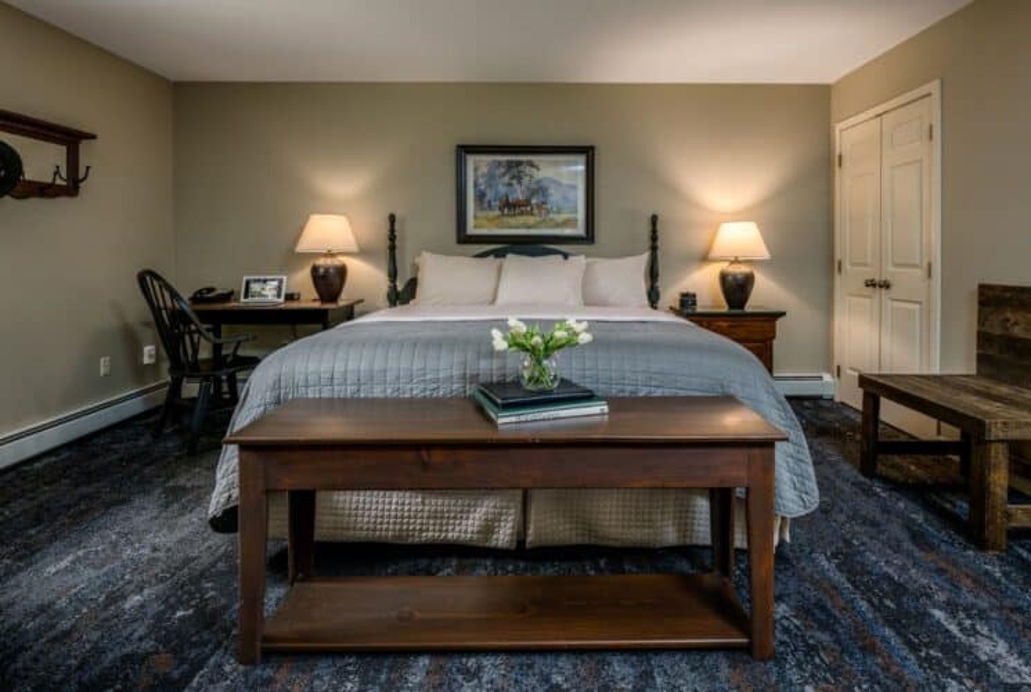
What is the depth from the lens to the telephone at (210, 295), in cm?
440.2
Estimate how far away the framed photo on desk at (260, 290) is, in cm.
449.6
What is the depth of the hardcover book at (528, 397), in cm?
170.9
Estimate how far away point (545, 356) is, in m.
1.820
